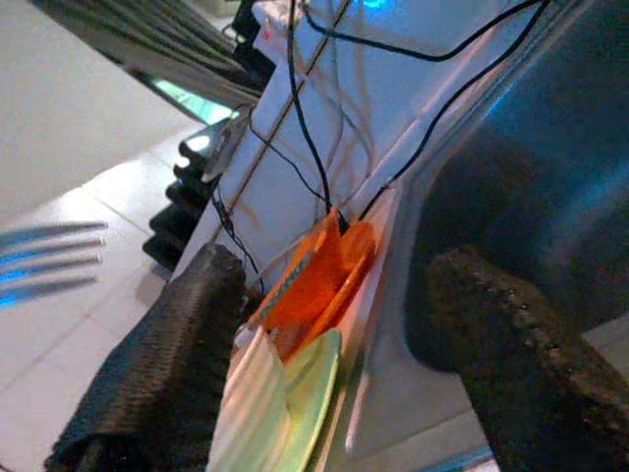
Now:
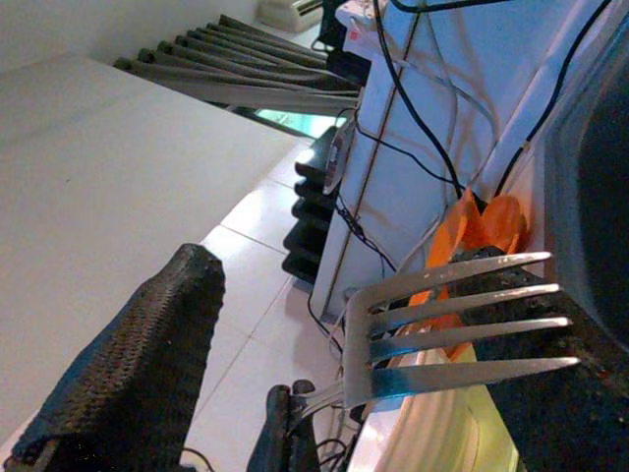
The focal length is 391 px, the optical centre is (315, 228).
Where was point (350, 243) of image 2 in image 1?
[219, 237]
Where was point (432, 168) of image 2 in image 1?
[310, 182]
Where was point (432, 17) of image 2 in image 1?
[338, 44]
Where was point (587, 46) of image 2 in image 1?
[450, 114]
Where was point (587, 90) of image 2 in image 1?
[442, 149]
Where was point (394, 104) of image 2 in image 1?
[288, 113]
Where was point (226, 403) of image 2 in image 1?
[38, 387]
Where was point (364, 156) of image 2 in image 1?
[250, 154]
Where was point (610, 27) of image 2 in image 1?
[467, 104]
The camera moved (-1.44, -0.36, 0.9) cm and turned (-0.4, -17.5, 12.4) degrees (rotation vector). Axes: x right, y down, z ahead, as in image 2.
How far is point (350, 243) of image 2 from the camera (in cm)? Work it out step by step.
Same point in image 1: (219, 237)
Lens distortion: small
Without the rotation = (219, 237) rotated by (0.4, 17.5, -12.4) degrees = (343, 241)
Disparity in x = 343 - 350 = -7 px, too small to triangulate
Estimated depth ≈ 77.1 cm
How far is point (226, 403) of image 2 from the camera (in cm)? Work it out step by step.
Same point in image 1: (38, 387)
Lens distortion: small
Without the rotation = (38, 387) rotated by (0.4, 17.5, -12.4) degrees = (222, 400)
Disparity in x = 222 - 226 = -4 px, too small to triangulate
Estimated depth ≈ 80.8 cm
